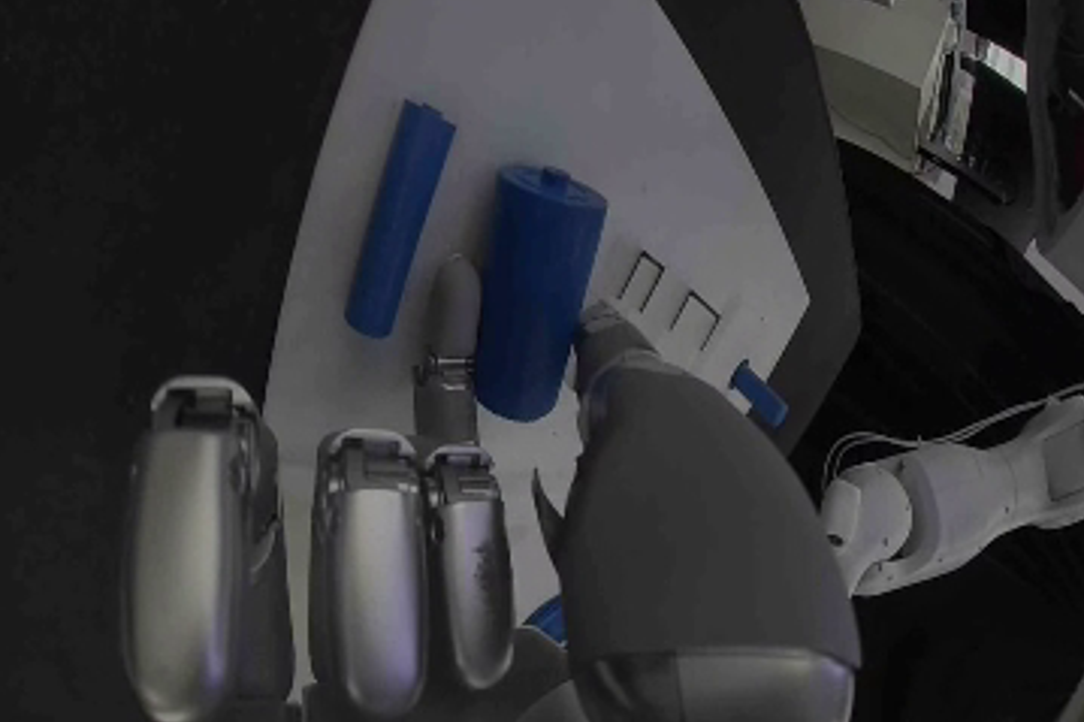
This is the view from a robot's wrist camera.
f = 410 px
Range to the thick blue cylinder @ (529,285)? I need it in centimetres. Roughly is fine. I'd say 11 centimetres.
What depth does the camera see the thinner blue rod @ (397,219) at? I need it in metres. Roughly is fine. 0.10 metres or so.
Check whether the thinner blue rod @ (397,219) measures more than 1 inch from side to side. no
